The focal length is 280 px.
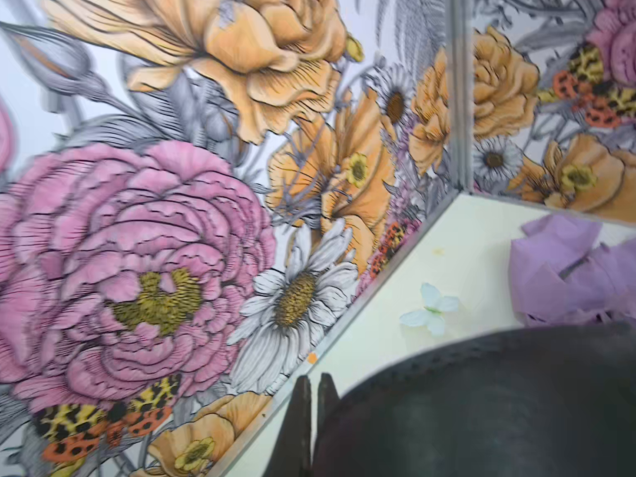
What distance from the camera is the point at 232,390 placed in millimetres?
480

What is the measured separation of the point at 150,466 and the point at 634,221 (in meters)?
0.98

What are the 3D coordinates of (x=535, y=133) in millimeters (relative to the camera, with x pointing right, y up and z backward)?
(479, 217, -610)

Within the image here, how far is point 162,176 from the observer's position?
0.32 metres

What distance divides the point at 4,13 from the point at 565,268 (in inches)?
30.53

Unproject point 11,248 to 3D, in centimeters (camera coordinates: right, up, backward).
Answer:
(-28.6, -0.8, -25.8)

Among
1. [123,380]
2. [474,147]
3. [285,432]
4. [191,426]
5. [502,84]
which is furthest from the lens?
[474,147]

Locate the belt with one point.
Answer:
(509, 402)

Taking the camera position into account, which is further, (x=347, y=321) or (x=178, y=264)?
(x=347, y=321)

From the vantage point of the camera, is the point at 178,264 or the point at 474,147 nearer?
the point at 178,264

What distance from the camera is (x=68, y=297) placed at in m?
0.30

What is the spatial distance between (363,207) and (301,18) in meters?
0.32

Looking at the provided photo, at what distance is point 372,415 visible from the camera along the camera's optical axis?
82mm

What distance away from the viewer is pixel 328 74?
430mm

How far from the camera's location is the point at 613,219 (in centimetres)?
60.4

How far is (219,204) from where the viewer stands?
373 mm

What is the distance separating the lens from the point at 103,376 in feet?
1.11

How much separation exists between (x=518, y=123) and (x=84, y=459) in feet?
3.07
